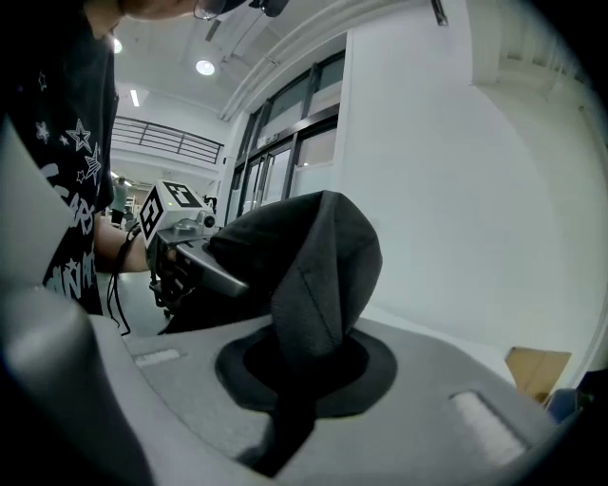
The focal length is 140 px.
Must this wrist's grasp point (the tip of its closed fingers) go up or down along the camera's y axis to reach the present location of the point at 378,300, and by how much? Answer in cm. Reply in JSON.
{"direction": "down", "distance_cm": 33.1}

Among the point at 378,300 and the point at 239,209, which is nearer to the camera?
the point at 378,300

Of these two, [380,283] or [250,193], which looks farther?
[250,193]

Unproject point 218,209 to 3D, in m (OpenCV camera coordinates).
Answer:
(-2.251, -0.801, 3.367)

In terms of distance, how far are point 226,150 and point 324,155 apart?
3461 mm

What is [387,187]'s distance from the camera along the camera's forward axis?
834 mm

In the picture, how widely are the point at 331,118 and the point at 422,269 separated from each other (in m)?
1.870

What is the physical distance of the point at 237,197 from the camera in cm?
316.0

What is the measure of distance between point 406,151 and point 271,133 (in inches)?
110.97

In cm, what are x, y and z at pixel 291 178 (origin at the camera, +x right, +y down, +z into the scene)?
(-19.9, -85.1, 190.0)

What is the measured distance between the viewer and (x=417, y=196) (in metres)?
0.709

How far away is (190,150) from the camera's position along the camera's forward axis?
3.197 metres

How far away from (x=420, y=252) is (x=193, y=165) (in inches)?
212.95

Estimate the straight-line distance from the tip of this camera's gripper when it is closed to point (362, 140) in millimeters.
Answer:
1262

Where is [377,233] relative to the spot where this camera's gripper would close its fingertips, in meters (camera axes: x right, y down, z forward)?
(0.471, -0.098, 0.761)

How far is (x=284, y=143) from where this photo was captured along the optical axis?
2.078 meters

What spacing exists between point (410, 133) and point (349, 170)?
0.523 m

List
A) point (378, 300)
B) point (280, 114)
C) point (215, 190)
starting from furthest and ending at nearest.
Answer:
point (215, 190), point (280, 114), point (378, 300)

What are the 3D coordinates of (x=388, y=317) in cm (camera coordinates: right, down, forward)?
(46.4, 43.7, 68.6)

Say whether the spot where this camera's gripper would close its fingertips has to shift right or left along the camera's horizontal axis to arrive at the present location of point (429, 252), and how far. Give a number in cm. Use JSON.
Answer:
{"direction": "right", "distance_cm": 69.9}

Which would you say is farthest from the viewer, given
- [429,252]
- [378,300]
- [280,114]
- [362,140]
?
[280,114]

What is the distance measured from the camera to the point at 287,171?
6.217ft

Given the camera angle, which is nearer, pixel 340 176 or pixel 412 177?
pixel 412 177

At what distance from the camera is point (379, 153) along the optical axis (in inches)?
33.94

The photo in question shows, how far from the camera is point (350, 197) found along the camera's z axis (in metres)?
1.004

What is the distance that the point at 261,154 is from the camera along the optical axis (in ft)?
8.207

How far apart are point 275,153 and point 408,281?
2.587 meters
